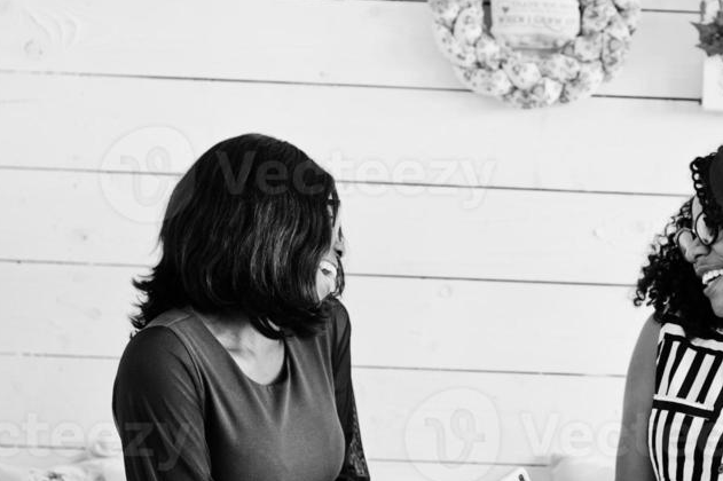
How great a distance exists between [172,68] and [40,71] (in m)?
0.21

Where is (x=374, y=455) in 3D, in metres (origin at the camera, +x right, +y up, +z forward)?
(0.02, -0.35, 2.48)

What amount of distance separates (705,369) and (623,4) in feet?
2.31

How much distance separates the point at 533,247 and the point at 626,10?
41 centimetres

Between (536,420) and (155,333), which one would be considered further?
(536,420)

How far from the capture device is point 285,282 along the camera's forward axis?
6.12 ft

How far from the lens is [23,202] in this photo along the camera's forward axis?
2.51 metres

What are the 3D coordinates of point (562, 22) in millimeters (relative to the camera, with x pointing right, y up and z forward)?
(314, 343, 2360)

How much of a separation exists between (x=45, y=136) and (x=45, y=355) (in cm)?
35

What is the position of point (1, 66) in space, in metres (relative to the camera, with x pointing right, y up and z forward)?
(-0.57, 0.28, 2.51)

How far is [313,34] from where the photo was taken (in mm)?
2483

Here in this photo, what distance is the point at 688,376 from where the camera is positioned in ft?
6.32

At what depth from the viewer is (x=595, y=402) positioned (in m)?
2.45

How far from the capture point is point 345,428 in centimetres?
206

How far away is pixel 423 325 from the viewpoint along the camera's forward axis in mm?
2472

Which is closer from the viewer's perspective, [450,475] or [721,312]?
[721,312]

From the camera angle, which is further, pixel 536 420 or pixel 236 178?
pixel 536 420

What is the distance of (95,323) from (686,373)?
102cm

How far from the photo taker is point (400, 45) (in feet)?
8.10

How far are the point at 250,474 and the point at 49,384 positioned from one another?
0.76m

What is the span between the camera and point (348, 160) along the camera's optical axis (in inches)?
97.4
